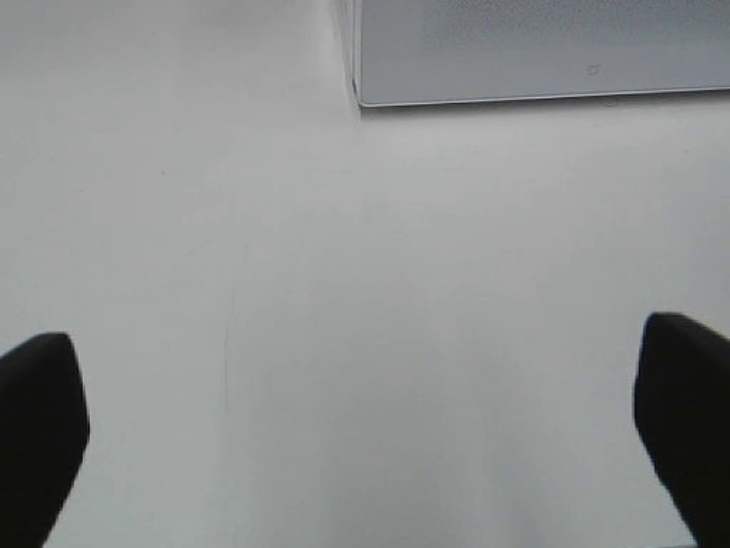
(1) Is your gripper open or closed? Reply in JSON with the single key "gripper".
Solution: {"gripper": "open"}
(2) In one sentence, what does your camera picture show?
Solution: It shows a mostly bare, pale surface between two dark gripper fingers, with part of a grey, box-like object at the top right.
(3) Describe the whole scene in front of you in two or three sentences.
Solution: I see a smooth, pale surface with a few faint marks, mostly empty. At the top right is part of a grey, box-like object with a straight lower edge and a small mark on its face. Two dark gripper fingers come in from the left and right sides, with nothing between them.
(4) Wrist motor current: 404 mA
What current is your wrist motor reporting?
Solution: My wrist motor is reporting 404 mA.
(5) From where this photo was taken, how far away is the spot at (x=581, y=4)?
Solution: 483 mm
